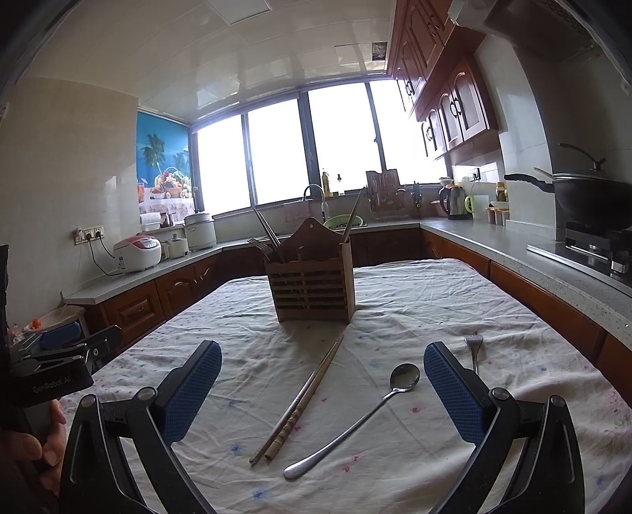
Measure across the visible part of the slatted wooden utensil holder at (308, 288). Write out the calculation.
Real size ≈ 13.3 cm
Edges: (306, 245), (314, 319)
Size in pixels = √((314 − 306)² + (319 − 245)²) = 74 px
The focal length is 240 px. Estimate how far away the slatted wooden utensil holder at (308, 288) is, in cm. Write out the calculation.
Depth = focal length × real size / size in pixels = 240 × 13.3 / 74 = 43.1 cm
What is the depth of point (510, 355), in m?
0.227
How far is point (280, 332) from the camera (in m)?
0.414
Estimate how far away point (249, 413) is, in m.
0.226
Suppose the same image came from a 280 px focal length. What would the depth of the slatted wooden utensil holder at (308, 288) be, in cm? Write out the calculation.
Depth = focal length × real size / size in pixels = 280 × 13.3 / 74 = 50.3 cm
